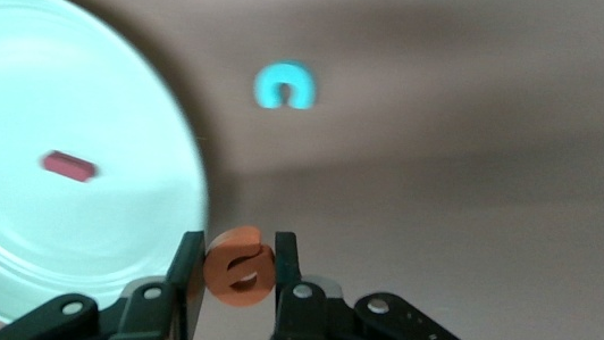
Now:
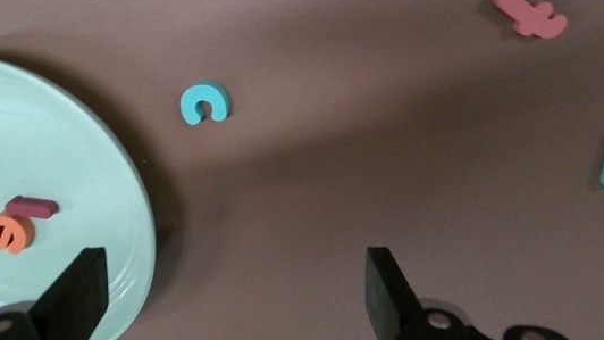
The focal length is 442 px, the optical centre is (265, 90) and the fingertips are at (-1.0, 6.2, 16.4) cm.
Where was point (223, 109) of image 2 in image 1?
[306, 96]
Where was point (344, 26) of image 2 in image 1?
[470, 26]
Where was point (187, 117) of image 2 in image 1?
[262, 98]
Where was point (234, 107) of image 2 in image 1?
[320, 97]
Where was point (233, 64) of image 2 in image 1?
[329, 47]
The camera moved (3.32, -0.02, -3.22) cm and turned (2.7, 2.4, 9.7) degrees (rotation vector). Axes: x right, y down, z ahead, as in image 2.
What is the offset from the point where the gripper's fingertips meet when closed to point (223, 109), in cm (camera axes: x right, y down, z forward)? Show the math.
Same point in image 1: (306, 96)
Lens distortion: small
Corrected for the turn = (306, 96) rotated by (-2.7, -2.4, -9.7) degrees = (290, 111)
Parallax in x = 290 - 223 = 67 px
Pixels from centre = 290 - 265 = 25 px
Depth = (focal length * move right - pixels from centre * move ahead) / parallax = (442 * 3.32 - 25 * (-3.22)) / 67 = (1467.44 - (-80.5)) / 67 = 1547.94 / 67 = 23.1 cm
Right of the camera = (x - centre x) * depth / focal length = (223 - 265) * 23.1 / 442 = -2.2 cm
Down from the camera = (y - centre y) * depth / focal length = (109 - 90) * 23.1 / 442 = 1.0 cm
Offset = (right, down, depth) - fingertips = (-2.2, 1.0, 23.1) - (-1.0, 6.2, 16.4) = (-1.2, -5.2, 6.7) cm
Would closing now pinch that exact spot? no
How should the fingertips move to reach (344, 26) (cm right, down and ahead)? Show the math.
Same point in image 1: (470, 26)
Lens distortion: small
Corrected for the turn = (470, 26) rotated by (-2.7, -2.4, -9.7) degrees = (435, 17)
Parallax in x = 435 - 344 = 91 px
Pixels from centre = 435 - 265 = 170 px
Depth = (focal length * move right - pixels from centre * move ahead) / parallax = (442 * 3.32 - 170 * (-3.22)) / 91 = (1467.44 - (-547.4)) / 91 = 2014.84 / 91 = 22.1 cm
Right of the camera = (x - centre x) * depth / focal length = (344 - 265) * 22.1 / 442 = 4.0 cm
Down from the camera = (y - centre y) * depth / focal length = (26 - 90) * 22.1 / 442 = -3.2 cm
Offset = (right, down, depth) - fingertips = (4.0, -3.2, 22.1) - (-1.0, 6.2, 16.4) = (5.0, -9.4, 5.7) cm
Would closing now pinch that exact spot? no
